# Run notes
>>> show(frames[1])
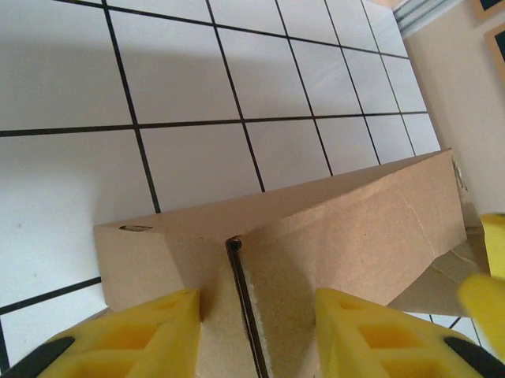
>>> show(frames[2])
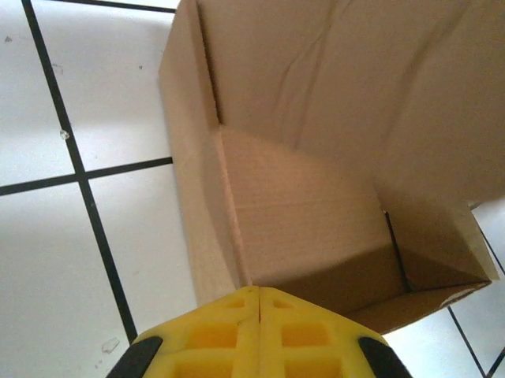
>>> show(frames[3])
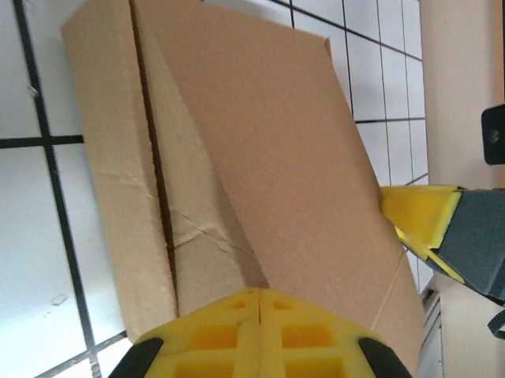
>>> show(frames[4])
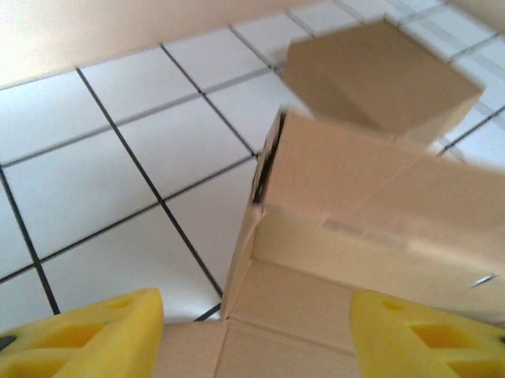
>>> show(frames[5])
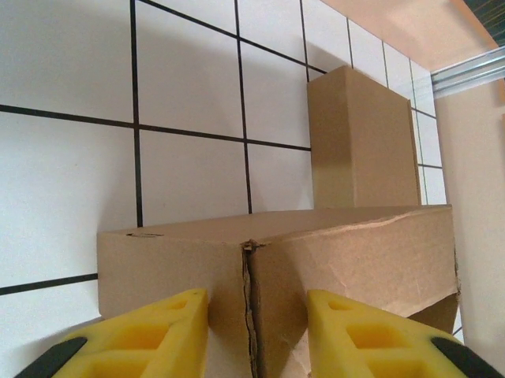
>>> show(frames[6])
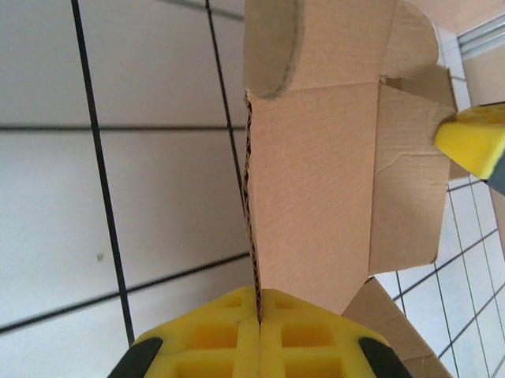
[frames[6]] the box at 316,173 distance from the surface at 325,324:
85 mm
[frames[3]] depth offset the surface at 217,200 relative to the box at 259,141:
-21 mm
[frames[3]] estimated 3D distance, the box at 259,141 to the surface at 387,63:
387 mm
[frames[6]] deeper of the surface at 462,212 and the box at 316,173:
the surface at 462,212
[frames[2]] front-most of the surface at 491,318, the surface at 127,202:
the surface at 127,202
